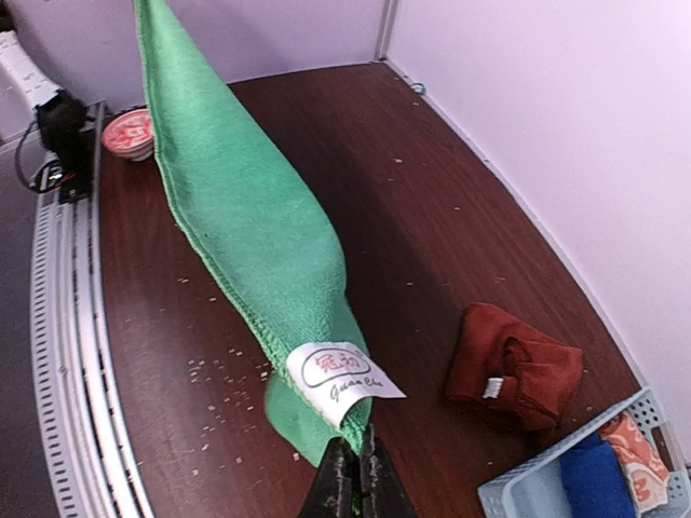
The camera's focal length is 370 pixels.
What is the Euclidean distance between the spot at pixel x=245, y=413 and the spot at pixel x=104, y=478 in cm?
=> Going straight from the spot at pixel x=245, y=413 to the spot at pixel x=104, y=478 covers 19.9 centimeters.
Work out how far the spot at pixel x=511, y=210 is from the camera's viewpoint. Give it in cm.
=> The estimated depth of the spot at pixel x=511, y=210 from the camera is 61.8 centimeters.
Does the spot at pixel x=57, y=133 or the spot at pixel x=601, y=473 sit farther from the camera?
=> In this photo, of the spot at pixel x=57, y=133 and the spot at pixel x=601, y=473, the more distant one is the spot at pixel x=57, y=133.
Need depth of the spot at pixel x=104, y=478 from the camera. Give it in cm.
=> From where the picture was taken, the spot at pixel x=104, y=478 is about 30.2 centimeters away.
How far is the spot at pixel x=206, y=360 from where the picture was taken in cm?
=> The scene depth at the spot at pixel x=206, y=360 is 40.7 centimeters.
